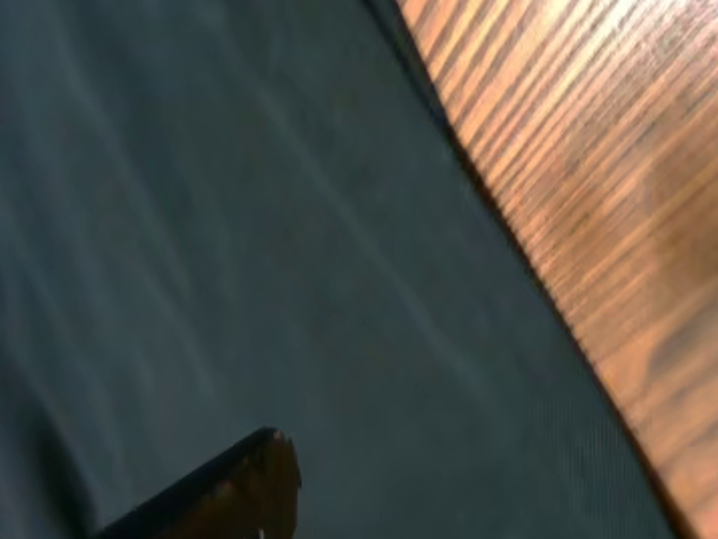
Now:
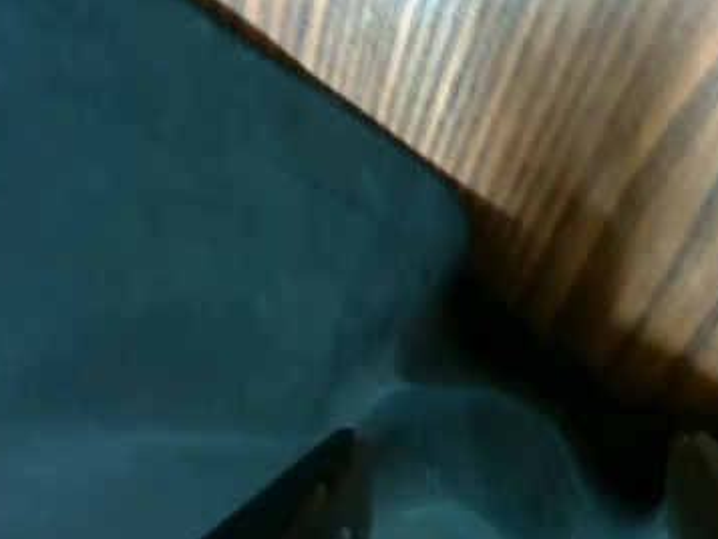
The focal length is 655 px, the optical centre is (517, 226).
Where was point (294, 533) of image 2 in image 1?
on the gripper
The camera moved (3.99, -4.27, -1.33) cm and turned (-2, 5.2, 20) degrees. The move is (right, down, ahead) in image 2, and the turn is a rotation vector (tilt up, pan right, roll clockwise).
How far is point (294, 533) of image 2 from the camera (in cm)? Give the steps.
In image 1: it moves with the camera, so can't triangulate
Depth by eye: about 6.7 cm
